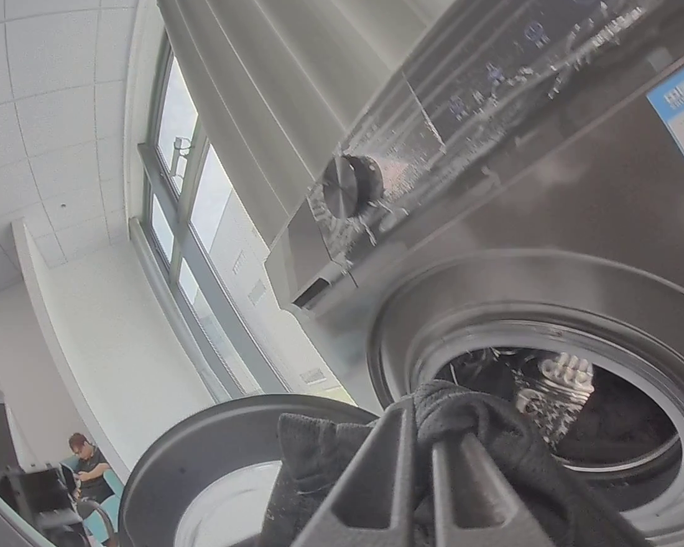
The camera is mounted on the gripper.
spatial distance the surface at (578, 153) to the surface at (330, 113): 79 cm
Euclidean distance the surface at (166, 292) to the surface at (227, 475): 363 cm
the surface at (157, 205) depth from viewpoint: 321 cm
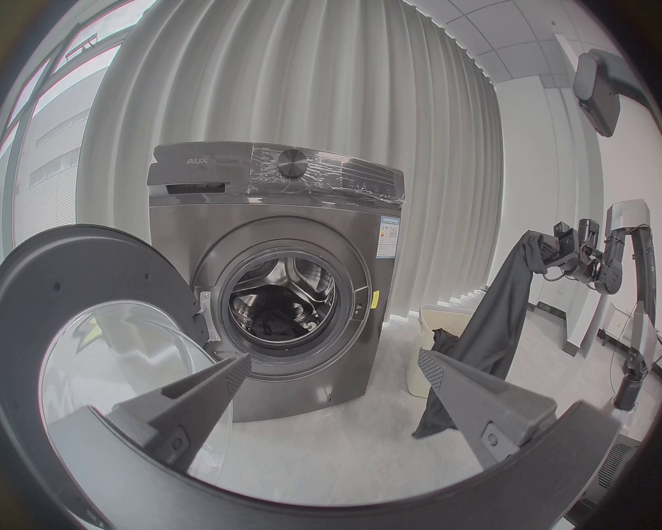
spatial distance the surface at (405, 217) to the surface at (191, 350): 112 cm
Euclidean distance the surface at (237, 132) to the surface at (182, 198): 54 cm
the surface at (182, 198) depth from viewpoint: 27 cm
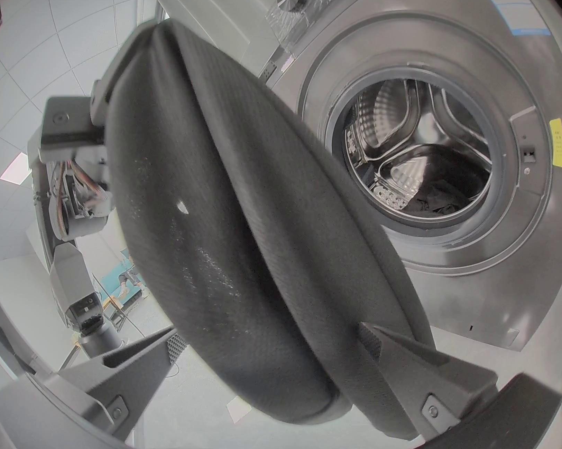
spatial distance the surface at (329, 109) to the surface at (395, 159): 37 cm
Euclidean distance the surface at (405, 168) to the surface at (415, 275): 37 cm
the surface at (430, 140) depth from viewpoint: 39 cm
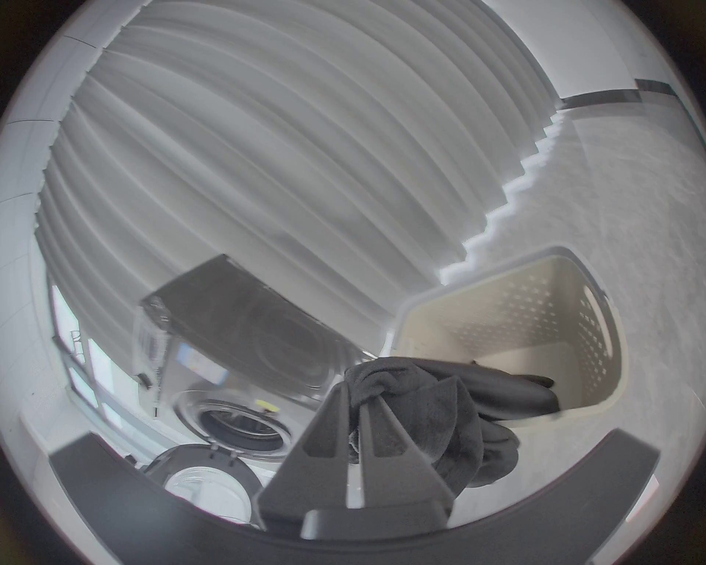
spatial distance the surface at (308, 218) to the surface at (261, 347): 50 cm
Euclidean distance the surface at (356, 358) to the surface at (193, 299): 61 cm
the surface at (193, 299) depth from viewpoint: 38 cm
